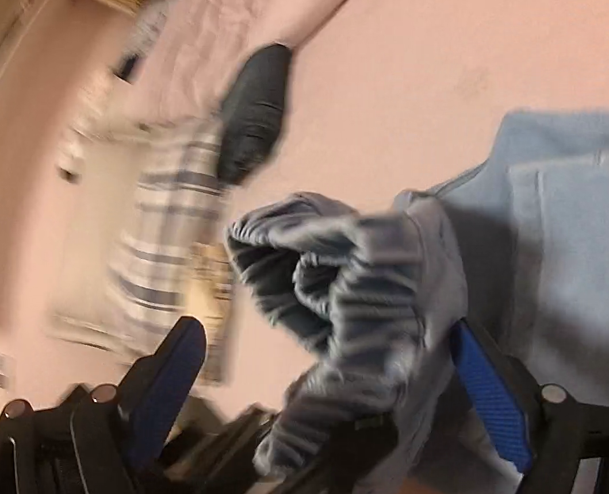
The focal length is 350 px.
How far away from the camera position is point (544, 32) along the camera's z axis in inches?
6.24

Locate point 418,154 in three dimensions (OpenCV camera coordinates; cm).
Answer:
(8.9, -7.3, 26.0)

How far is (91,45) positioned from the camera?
4.061ft

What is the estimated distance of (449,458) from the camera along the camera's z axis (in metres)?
0.159

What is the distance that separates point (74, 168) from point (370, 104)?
126.7 centimetres

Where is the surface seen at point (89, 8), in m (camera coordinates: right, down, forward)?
(-1.119, -1.168, 1.221)

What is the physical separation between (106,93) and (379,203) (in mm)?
1337

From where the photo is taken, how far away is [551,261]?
137 millimetres

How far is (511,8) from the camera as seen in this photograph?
0.596ft

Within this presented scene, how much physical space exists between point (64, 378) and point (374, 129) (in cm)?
152.1

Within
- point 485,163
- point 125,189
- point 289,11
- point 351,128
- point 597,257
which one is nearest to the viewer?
point 597,257

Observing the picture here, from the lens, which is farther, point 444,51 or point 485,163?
point 444,51

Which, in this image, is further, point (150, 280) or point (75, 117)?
point (75, 117)

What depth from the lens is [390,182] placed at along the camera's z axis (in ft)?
0.930

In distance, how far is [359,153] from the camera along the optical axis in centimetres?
33.3

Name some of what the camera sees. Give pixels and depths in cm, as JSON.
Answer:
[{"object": "plaid pillow", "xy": [167, 217], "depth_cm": 73.6}, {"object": "dark rolled garment", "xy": [261, 111], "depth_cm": 50.6}]

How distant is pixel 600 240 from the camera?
0.115 meters

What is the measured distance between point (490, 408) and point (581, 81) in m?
0.184
